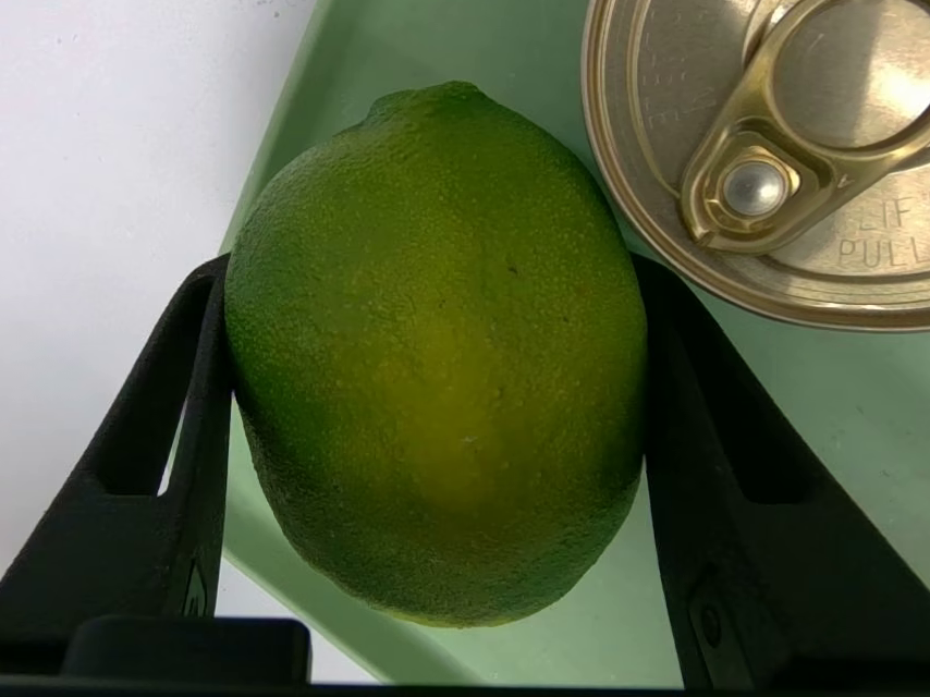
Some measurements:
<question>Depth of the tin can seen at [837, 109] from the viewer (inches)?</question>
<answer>Estimated at 3.2 in.</answer>
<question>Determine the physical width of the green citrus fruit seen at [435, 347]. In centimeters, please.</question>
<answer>Something like 5.8 cm.</answer>
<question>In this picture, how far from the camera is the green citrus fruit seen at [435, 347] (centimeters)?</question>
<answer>8.6 cm from the camera.</answer>
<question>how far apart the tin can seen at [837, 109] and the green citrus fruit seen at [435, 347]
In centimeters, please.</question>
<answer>~5.5 cm</answer>
